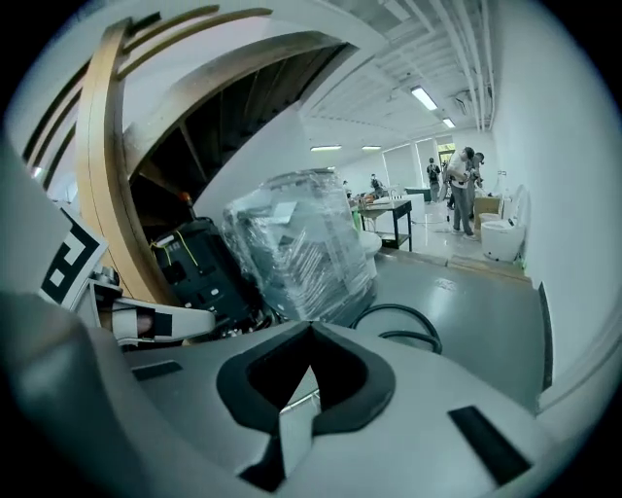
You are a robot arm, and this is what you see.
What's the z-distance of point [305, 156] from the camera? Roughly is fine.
about 2.0 metres
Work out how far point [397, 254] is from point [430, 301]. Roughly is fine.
about 0.9 metres
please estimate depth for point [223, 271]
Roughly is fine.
about 1.0 metres
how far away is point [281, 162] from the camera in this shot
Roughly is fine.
about 1.8 metres
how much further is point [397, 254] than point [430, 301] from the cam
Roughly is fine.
about 0.8 metres
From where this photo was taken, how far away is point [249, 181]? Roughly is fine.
about 1.6 metres
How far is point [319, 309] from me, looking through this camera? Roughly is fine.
about 0.8 metres
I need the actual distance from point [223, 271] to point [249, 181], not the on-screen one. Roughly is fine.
about 1.2 metres
